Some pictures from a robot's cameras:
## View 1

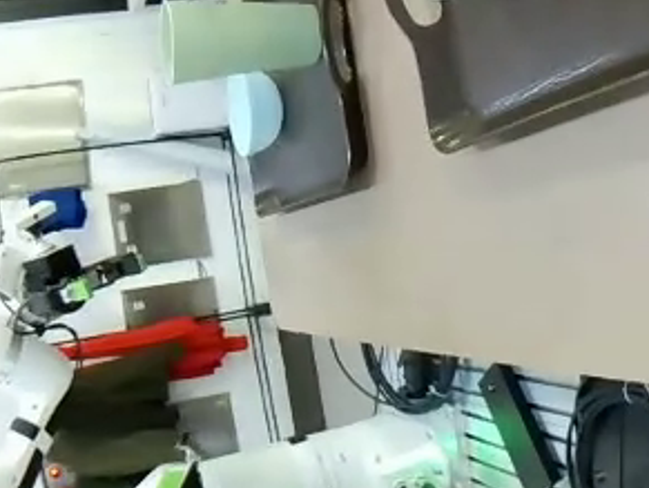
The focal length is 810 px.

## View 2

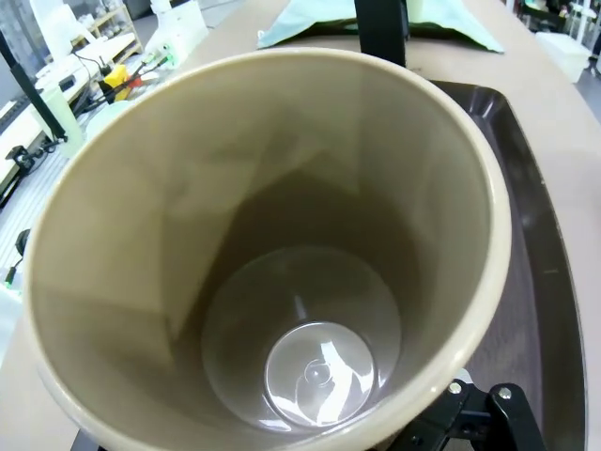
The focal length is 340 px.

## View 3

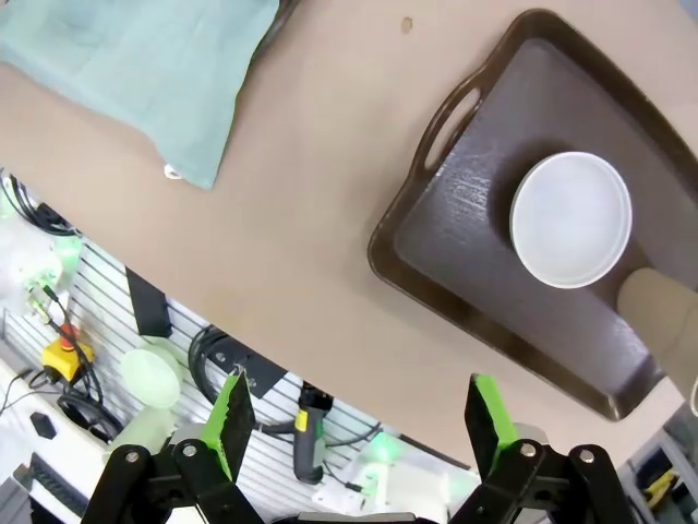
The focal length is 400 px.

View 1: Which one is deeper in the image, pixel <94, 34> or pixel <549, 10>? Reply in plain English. Pixel <94, 34> is more distant.
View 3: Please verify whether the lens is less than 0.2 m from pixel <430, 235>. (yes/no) no
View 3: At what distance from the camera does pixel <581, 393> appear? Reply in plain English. It's about 0.39 m away.
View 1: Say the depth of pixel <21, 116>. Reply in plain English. Its depth is about 4.12 m.
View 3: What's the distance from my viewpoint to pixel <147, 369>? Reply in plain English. Close to 0.56 m.
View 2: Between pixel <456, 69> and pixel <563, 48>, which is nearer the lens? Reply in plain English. The closer one is pixel <456, 69>.
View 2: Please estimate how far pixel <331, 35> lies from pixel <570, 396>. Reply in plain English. The distance is about 0.51 m.
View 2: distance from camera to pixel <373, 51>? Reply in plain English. Somewhere near 0.19 m.
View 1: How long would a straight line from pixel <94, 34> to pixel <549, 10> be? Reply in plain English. 4.20 m
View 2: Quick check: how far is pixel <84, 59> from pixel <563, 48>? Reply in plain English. My estimate is 2.64 m.
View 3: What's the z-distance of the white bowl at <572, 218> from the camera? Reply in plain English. Depth: 0.32 m.
